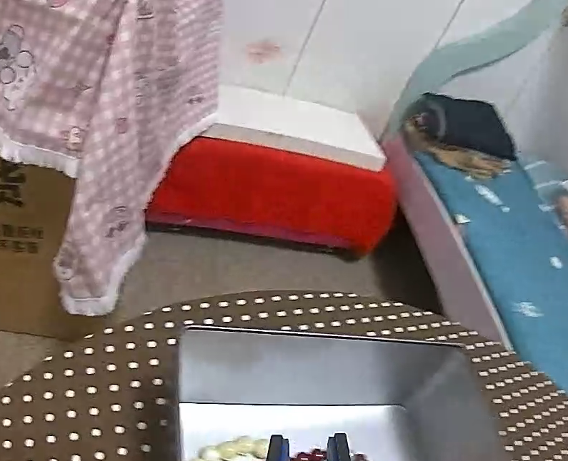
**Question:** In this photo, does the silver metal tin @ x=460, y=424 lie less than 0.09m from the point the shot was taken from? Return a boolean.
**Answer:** false

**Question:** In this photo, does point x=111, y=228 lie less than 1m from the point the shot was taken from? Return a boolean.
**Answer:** true

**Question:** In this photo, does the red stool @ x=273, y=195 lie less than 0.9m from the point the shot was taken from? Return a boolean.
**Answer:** false

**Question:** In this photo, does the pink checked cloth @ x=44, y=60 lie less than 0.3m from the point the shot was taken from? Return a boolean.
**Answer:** false

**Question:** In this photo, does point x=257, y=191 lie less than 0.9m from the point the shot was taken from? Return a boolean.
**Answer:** false

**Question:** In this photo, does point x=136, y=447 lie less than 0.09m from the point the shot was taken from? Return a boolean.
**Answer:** false

